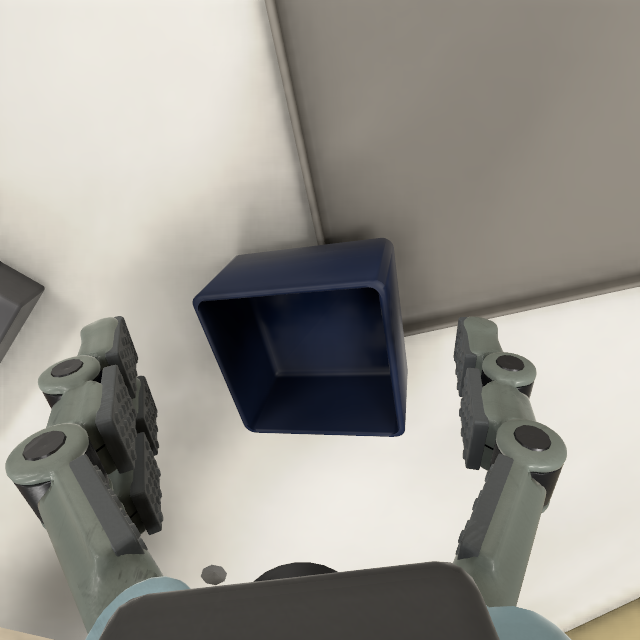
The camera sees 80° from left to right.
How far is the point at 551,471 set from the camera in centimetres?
8.5

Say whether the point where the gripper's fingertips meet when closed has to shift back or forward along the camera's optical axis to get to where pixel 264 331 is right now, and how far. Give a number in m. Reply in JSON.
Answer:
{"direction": "forward", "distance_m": 0.091}

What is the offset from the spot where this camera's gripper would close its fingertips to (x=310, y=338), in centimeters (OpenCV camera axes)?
(0.1, -0.1, 8.6)

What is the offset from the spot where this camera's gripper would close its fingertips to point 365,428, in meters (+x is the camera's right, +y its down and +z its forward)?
(0.031, 0.045, 0.054)

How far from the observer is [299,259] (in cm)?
18.5

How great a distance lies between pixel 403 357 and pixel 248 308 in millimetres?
93

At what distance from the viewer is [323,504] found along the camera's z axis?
0.332 meters

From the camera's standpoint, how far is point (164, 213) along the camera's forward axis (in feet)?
0.660

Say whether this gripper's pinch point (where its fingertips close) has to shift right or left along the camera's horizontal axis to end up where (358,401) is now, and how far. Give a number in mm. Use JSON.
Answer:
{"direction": "right", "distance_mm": 29}

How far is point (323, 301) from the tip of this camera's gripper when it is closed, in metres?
0.074

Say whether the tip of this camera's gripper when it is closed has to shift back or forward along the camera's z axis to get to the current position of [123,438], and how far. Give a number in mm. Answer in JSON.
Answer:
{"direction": "back", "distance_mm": 52}

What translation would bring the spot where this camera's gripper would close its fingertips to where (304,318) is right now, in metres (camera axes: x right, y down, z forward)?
(-0.002, -0.013, 0.079)

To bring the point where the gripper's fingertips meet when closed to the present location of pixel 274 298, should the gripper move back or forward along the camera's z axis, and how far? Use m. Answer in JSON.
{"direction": "forward", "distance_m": 0.076}

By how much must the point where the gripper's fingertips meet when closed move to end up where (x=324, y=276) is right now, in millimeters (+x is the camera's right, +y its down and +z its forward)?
(9, -31, 17)

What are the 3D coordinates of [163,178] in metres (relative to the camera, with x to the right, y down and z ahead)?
(-0.079, -0.072, 0.193)

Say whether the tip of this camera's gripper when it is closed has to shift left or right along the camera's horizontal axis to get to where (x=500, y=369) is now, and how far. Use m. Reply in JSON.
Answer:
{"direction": "right", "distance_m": 0.061}

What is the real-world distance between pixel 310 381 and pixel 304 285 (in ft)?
0.324

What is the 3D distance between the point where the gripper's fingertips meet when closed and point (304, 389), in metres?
0.096

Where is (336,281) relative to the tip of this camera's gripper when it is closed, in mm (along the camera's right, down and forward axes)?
(14, -28, 10)

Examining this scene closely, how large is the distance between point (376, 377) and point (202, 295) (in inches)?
4.54
